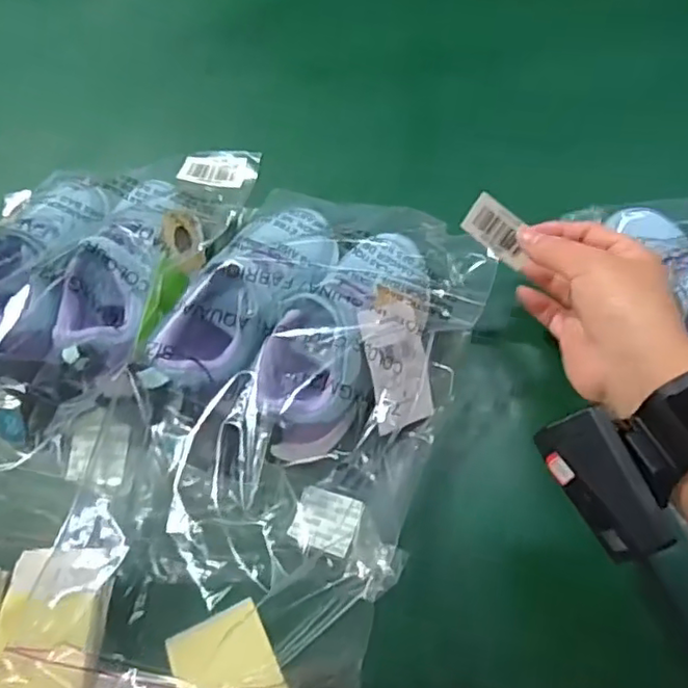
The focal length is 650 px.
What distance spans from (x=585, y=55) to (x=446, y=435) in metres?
0.416

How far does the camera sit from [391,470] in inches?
15.94

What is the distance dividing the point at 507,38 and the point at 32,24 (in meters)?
0.492

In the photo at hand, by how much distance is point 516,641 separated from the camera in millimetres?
374

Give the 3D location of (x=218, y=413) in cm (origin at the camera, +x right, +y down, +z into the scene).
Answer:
(-7.0, 3.9, 36.7)

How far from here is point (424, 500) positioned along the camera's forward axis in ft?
1.305

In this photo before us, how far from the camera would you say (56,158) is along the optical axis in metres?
0.571

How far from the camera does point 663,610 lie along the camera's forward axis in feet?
1.194

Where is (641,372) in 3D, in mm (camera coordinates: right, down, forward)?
(145, 14, 312)

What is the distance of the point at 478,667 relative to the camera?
36.9 centimetres

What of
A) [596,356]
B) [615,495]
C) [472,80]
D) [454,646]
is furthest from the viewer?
[472,80]

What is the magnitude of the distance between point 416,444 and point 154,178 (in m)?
0.281

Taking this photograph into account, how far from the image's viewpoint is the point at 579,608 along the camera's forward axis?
0.377 m

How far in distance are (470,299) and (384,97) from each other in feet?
0.861

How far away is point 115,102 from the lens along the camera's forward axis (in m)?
0.603

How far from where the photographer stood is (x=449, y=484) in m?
0.403

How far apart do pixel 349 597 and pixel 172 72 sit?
0.517 metres

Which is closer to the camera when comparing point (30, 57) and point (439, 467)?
point (439, 467)

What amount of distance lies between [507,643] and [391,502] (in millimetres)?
101

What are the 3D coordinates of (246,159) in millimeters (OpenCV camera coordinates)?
(-73, -139, 481)

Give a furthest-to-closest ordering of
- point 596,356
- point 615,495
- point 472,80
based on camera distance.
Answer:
point 472,80 > point 596,356 > point 615,495

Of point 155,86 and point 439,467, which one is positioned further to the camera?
point 155,86

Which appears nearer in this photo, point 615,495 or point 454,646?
point 615,495
